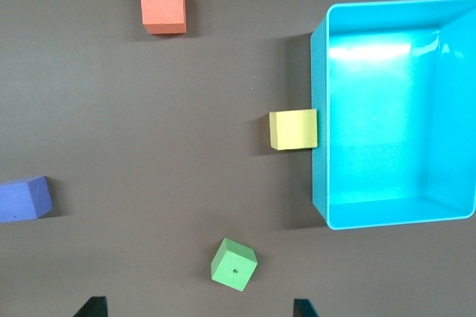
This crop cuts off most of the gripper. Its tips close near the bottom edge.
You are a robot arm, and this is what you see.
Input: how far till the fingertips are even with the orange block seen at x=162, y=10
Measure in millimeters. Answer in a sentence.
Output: Looking down the gripper's axis, the fingertips are behind the orange block seen at x=162, y=10 by 316 mm.
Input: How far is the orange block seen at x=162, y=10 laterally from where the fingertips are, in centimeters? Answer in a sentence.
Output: The lateral offset of the orange block seen at x=162, y=10 from the gripper fingertips is 7.3 cm to the left.
